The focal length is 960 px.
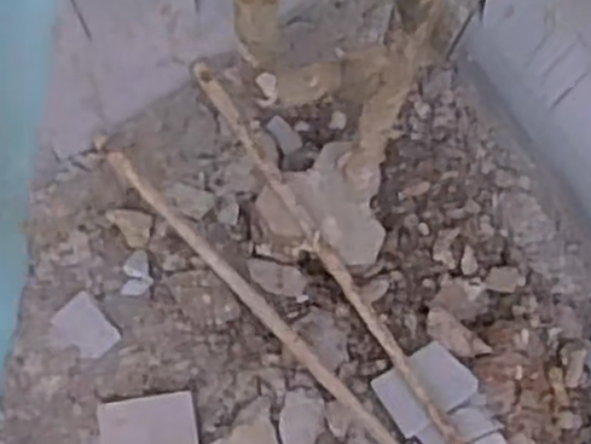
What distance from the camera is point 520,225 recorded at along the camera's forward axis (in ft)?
5.26

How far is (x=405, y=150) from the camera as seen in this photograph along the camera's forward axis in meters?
1.61

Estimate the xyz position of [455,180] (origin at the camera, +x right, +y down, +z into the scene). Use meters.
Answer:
(0.269, -0.067, 1.601)

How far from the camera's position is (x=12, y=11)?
16.0cm

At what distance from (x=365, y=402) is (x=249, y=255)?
293 millimetres

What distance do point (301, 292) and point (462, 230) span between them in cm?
29.0

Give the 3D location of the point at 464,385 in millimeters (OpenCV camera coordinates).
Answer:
(256, 246, 1413)

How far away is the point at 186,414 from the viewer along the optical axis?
1.39 m

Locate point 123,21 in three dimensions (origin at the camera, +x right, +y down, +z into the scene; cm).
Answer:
(-20.6, -24.1, 122.7)

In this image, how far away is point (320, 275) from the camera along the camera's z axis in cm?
150.2

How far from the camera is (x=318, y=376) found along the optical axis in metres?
1.41

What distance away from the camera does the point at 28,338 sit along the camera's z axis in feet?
4.97

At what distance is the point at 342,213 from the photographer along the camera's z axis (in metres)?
1.45

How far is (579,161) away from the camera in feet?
4.67

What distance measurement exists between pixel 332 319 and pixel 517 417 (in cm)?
32.4
